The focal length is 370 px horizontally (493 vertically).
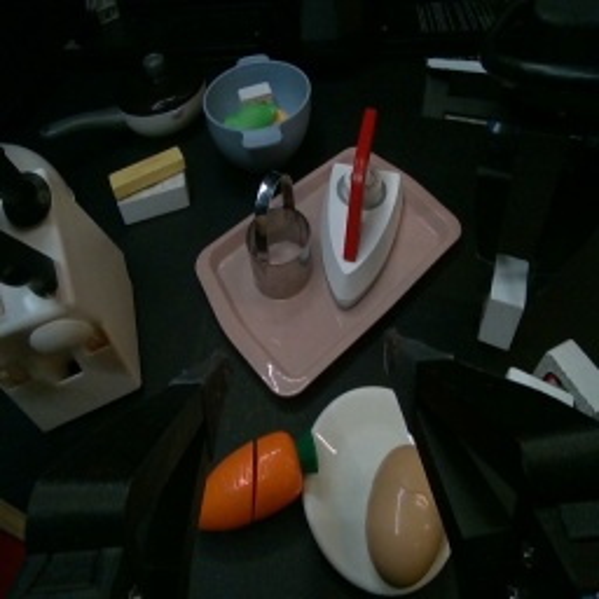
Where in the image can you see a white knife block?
(47, 281)

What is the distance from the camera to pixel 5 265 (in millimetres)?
188

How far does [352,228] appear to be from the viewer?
306mm

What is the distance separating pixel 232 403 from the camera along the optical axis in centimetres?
29.7

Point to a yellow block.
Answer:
[146, 181]

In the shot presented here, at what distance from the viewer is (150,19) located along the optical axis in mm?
655

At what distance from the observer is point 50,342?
0.742 feet

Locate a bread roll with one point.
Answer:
(396, 511)

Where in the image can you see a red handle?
(354, 223)

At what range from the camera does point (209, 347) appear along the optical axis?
324 mm

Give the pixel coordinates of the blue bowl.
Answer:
(258,106)

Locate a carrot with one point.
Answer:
[258,485]
